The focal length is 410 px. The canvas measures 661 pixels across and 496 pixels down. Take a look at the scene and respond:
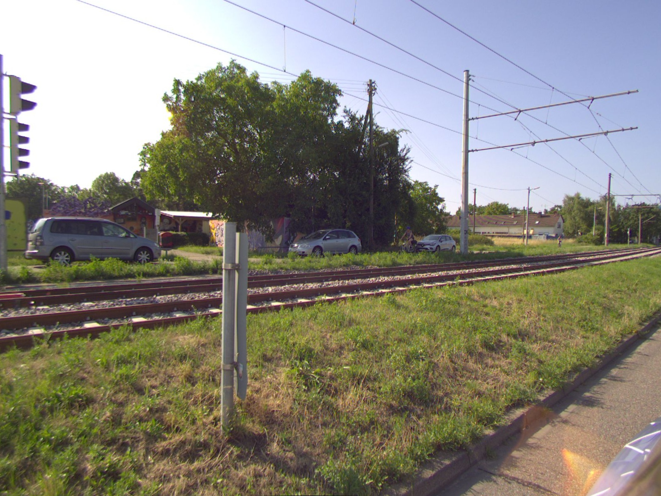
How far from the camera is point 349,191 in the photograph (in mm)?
27451

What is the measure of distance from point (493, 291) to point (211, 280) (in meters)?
6.71

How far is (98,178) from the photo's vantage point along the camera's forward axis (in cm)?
5726

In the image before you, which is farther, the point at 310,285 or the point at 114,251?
the point at 114,251

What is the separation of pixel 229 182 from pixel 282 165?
12.4 feet

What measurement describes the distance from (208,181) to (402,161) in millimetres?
13679

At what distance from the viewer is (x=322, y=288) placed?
8.89m

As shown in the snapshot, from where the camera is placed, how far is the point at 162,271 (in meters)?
10.9

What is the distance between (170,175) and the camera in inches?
1003

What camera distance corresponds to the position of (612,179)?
61326mm

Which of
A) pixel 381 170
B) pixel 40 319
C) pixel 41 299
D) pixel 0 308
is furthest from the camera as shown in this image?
pixel 381 170

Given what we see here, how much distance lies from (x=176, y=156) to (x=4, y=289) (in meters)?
18.8

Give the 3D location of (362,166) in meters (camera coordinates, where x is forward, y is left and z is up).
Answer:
(27.98, -2.12, 5.33)

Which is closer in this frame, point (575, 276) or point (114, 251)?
point (575, 276)

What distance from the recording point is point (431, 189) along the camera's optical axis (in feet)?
179

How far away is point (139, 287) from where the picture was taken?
9.25 m

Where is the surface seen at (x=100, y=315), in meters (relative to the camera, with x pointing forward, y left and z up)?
(5.84, 3.36, -0.95)

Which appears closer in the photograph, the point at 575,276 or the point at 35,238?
the point at 575,276

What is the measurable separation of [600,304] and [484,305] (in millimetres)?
3559

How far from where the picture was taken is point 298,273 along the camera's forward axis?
1265cm

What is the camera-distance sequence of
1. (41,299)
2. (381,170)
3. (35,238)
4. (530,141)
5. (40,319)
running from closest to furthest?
(40,319) → (41,299) → (35,238) → (530,141) → (381,170)

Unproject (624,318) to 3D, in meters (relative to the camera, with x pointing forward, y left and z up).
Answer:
(7.65, -5.25, -1.20)

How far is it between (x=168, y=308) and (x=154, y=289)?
10.8ft
